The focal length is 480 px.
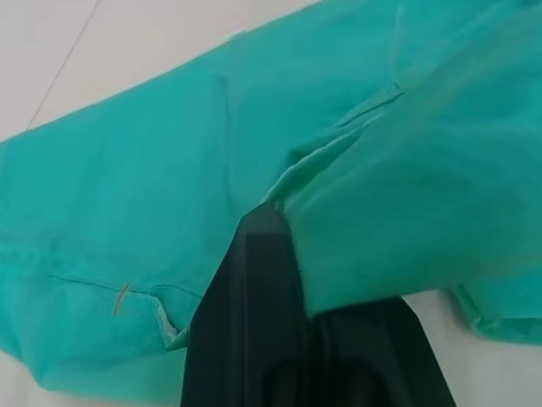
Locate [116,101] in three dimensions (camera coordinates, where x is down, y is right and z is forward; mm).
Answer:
(-49, -73, 219)

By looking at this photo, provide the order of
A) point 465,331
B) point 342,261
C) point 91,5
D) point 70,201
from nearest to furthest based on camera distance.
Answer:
1. point 342,261
2. point 465,331
3. point 70,201
4. point 91,5

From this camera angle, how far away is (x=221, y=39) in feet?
0.759

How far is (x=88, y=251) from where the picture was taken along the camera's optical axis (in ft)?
0.556

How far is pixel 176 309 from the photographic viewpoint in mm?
132

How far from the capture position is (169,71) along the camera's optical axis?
8.70 inches

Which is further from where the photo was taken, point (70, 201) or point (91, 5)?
point (91, 5)

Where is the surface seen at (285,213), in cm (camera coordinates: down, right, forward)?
(0.2, 0.2, 7.8)

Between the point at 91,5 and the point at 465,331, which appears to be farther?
the point at 91,5

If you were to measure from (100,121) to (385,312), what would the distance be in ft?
0.585

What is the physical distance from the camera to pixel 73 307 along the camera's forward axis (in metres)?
0.159

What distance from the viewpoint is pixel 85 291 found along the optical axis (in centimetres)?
15.9

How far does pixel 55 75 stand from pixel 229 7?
0.099 metres

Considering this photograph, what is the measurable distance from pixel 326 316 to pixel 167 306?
0.271 feet

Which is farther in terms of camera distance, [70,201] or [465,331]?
[70,201]

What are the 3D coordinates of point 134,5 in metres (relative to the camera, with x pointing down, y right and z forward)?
(-0.113, -0.078, 0.259)

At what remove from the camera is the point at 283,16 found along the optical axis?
0.213 meters

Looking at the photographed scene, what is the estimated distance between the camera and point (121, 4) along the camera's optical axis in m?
0.262

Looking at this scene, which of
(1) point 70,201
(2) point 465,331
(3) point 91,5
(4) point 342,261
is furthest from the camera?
(3) point 91,5

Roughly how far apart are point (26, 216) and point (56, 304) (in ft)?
0.146

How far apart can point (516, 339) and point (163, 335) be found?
99 mm

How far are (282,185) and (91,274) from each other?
3.33 inches

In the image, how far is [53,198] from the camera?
187 millimetres
